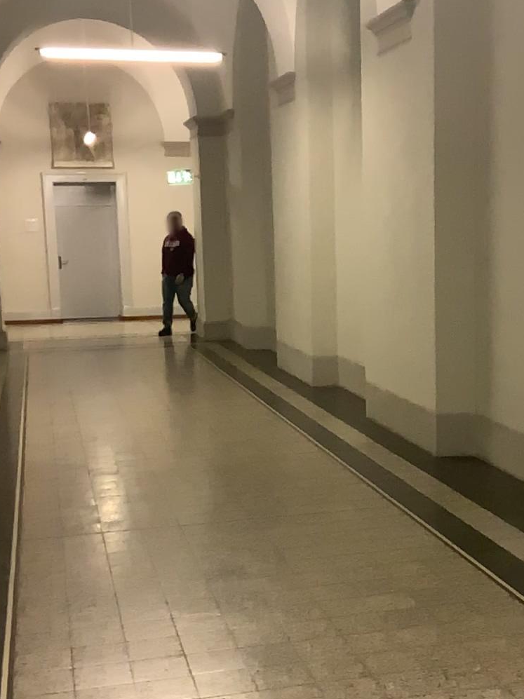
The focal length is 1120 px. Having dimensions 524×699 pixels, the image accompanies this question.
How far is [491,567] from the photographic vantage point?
4903 millimetres

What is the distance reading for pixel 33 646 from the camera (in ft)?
13.8

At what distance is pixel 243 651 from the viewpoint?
4.10 m

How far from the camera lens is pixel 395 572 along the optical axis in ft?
16.2
